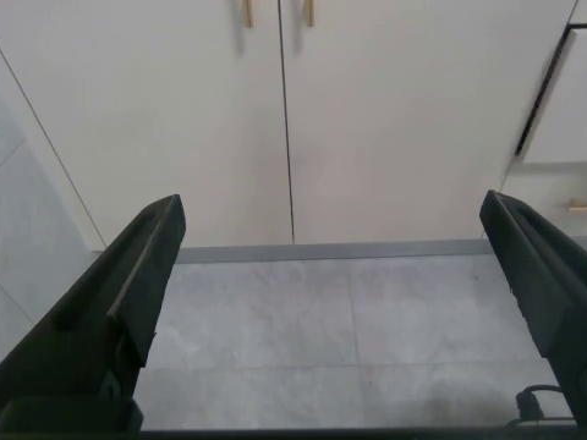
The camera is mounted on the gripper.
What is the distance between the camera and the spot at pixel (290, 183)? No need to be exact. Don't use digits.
Seventy-four centimetres

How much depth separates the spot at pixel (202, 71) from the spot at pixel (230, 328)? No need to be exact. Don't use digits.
Twenty-eight centimetres

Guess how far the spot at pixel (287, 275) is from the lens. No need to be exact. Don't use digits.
Ninety-five centimetres

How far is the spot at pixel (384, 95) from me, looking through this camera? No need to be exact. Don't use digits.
Sixty-one centimetres

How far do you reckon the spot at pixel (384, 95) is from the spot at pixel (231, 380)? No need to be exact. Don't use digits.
Sixty centimetres

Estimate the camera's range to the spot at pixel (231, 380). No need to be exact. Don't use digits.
Seventy-eight centimetres

